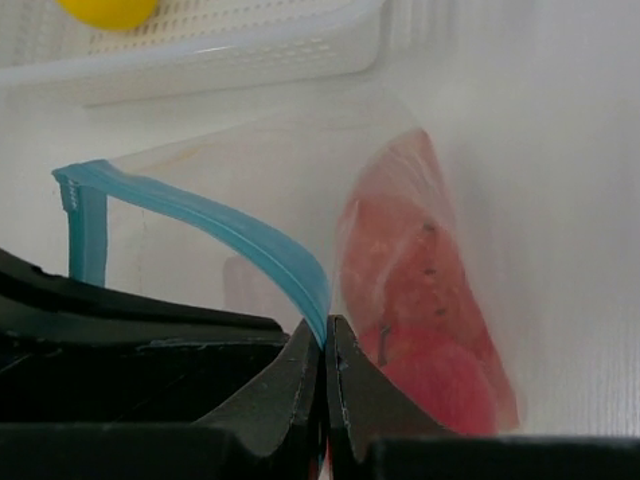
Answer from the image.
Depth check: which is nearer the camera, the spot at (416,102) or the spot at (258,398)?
Should be the spot at (258,398).
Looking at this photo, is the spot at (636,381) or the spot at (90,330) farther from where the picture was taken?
The more distant is the spot at (636,381).
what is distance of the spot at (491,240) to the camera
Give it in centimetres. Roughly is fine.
The camera is 31 cm from the spot at (491,240).
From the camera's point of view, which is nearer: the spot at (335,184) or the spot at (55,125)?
The spot at (335,184) is closer to the camera.
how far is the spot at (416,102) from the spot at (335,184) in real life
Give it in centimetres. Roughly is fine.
Looks like 8 cm.
